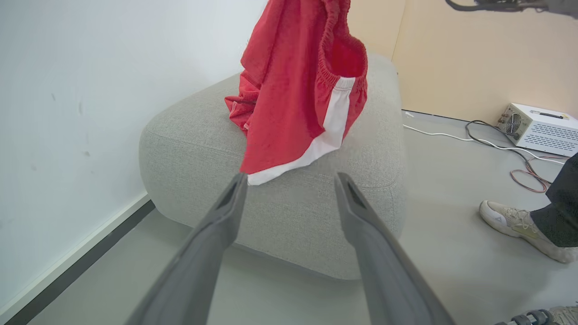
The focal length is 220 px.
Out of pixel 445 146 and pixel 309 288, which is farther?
pixel 445 146

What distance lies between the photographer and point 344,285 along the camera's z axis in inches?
21.39

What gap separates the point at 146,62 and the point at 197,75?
0.188 m

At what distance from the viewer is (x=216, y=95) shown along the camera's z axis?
1.680 ft

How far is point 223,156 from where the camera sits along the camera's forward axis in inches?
15.50

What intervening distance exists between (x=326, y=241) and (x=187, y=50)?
0.667 meters

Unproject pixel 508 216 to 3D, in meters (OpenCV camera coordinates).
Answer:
(0.672, 0.138, 0.656)

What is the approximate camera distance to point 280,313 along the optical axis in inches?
19.24

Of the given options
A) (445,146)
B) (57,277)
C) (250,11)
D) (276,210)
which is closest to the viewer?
(276,210)

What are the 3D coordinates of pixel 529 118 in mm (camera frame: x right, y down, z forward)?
(1112, -251, 975)

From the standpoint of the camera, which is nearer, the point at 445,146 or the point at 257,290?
the point at 257,290

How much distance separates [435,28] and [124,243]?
61.88 inches

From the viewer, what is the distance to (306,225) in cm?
38.7

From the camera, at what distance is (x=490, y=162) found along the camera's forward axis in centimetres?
96.2

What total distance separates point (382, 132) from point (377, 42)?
104.0cm

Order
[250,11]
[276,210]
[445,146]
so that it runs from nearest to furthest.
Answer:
[276,210]
[250,11]
[445,146]

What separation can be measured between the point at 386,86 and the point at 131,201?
2.793 feet

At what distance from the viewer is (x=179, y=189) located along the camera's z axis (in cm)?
44.5

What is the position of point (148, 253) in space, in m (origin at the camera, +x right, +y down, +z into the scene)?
(-0.389, 0.219, 0.579)

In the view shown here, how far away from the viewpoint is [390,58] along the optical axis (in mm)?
1212

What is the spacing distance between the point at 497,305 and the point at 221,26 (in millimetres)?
1126

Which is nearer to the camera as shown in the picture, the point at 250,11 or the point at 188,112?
the point at 188,112

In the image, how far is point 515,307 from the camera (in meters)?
0.487
